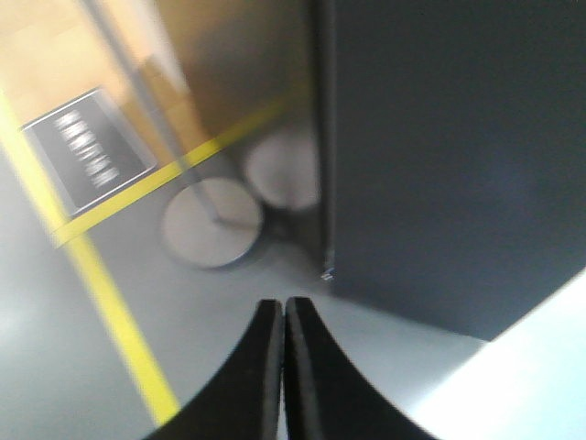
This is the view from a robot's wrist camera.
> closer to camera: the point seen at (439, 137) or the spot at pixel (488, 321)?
the point seen at (439, 137)
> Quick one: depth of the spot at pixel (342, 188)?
67.5cm
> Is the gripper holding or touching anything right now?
Nothing that can be seen.
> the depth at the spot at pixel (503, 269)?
67.8cm
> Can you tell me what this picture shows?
A blurry view of a grey floor with yellow lines, a pole on a round base, a large dark panel and a dark pointed shape at the bottom edge.
